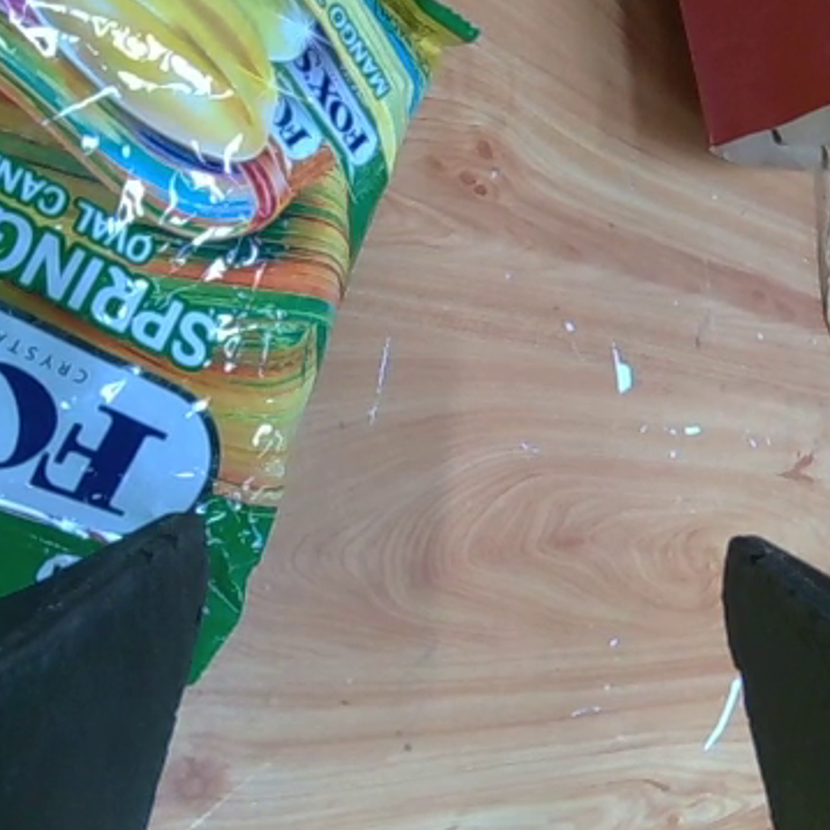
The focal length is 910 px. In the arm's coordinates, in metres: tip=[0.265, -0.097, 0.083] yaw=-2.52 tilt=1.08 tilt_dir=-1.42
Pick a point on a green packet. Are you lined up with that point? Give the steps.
Green packet: at (58, 126)
Where the gripper would land if lowered vertically: (286, 517)
Offset right in the picture: about -0.053 m
Offset up in the picture: about 0.069 m
Picture right, in the arm's axes = (cos(yaw), sin(yaw)) = (cos(-2.52), sin(-2.52)) = (-0.813, -0.582)
Picture up, in the arm's axes = (-sin(yaw), cos(yaw)) = (0.582, -0.813)
Move = offset right * picture right + offset up * picture up = -0.053 * (-0.813, -0.582) + 0.069 * (0.582, -0.813) = (0.083, -0.025) m
Goal = tip + move = (0.265, -0.097) + (0.083, -0.025) = (0.348, -0.122) m
Distance to move = sqrt(0.083^2 + (-0.025)^2) = 0.087 m
Lined up (within 0.02 m)? 0.087 >= 0.02, so no
